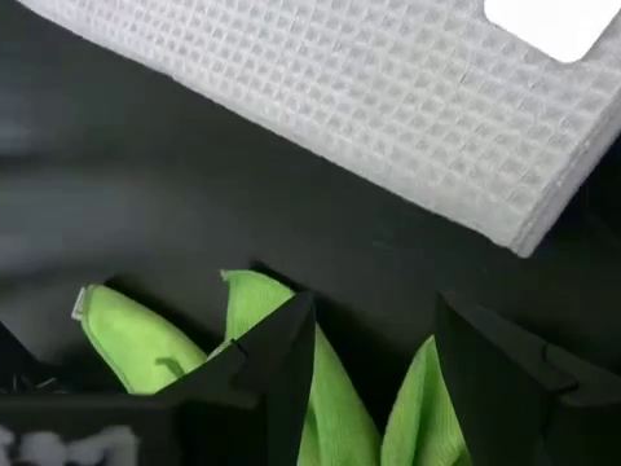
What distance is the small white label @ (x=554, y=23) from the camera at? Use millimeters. It's 122 millimeters away.
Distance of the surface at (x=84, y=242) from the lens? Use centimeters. It's 31.3 centimeters away.
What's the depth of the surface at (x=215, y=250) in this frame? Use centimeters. The camera is 23.7 centimeters from the surface at (x=215, y=250).
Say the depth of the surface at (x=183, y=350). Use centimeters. I'd say 25.6 centimeters.
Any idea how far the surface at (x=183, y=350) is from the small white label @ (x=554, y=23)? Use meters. About 0.242 meters apart.
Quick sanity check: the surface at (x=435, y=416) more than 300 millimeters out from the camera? No.
